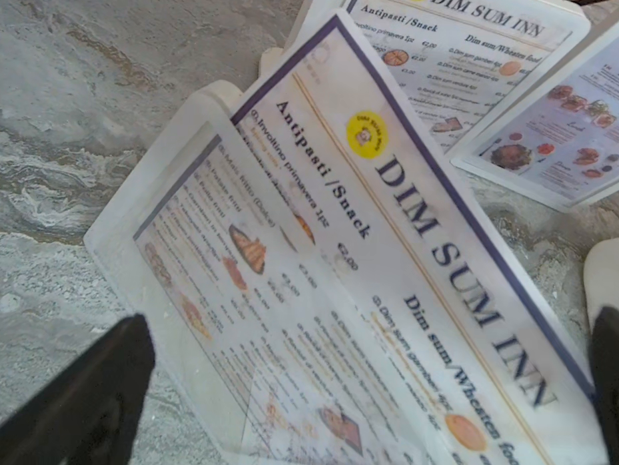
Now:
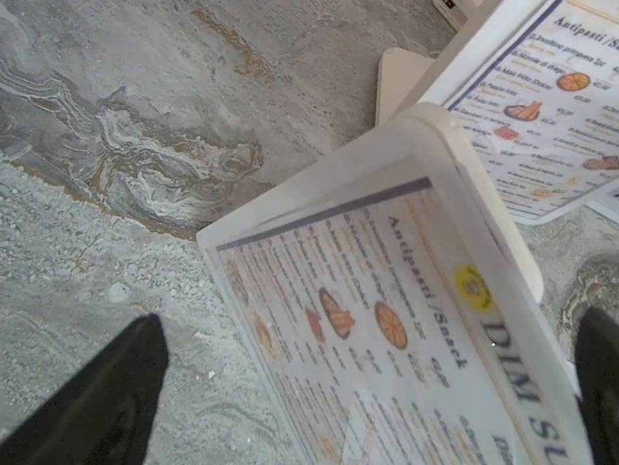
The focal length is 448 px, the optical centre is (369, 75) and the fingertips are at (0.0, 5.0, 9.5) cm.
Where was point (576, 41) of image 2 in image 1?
[384, 24]
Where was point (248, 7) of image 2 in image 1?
[126, 23]
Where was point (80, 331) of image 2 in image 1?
out of view
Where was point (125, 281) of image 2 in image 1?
[15, 291]
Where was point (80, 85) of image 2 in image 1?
out of view
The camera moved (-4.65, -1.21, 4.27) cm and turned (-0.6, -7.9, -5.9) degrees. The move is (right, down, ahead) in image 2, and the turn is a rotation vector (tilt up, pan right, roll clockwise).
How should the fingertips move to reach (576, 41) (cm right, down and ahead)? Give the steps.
Same point in image 1: (384, 24)
Lens distortion: small
Corrected for the turn = (384, 24) rotated by (0.6, 7.9, 5.9) degrees = (452, 23)
Parallax in x = 452 − 576 = -124 px
Pixels from centre = 452 − 369 = 83 px
Depth = (focal length × move right − pixels from centre × move ahead) ÷ parallax = (448 × (-4.65) − 83 × 4.27) ÷ (-124) = (-2083.2 − 354.41) ÷ (-124) = -2437.61 ÷ (-124) = 19.7 cm
Right of the camera = (x − centre x) × depth ÷ focal length = (576 − 369) × 19.7 ÷ 448 = 9.1 cm
Down from the camera = (y − centre y) × depth ÷ focal length = (41 − 75) × 19.7 ÷ 448 = -1.5 cm
From the fingertips = (right, down, depth) − fingertips = (9.1, -1.5, 19.7) − (0.0, 5.0, 9.5) = (9.1, -6.5, 10.2) cm
Between the fingers? no
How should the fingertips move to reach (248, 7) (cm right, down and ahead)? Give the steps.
Same point in image 1: (126, 23)
Lens distortion: small
Corrected for the turn = (126, 23) rotated by (0.6, 7.9, 5.9) degrees = (207, 1)
Parallax in x = 207 − 248 = -41 px
Pixels from centre = 207 − 369 = -162 px
Depth = (focal length × move right − pixels from centre × move ahead) ÷ parallax = (448 × (-4.65) − (-162) × 4.27) ÷ (-41) = (-2083.2 − (-691.74)) ÷ (-41) = -1391.46 ÷ (-41) = 33.9 cm
Right of the camera ≈ -9.1 cm
Down from the camera ≈ -4.8 cm
From the fingertips = (right, down, depth) − fingertips = (-9.1, -4.8, 33.9) − (0.0, 5.0, 9.5) = (-9.1, -9.8, 24.4) cm
Between the fingers? no
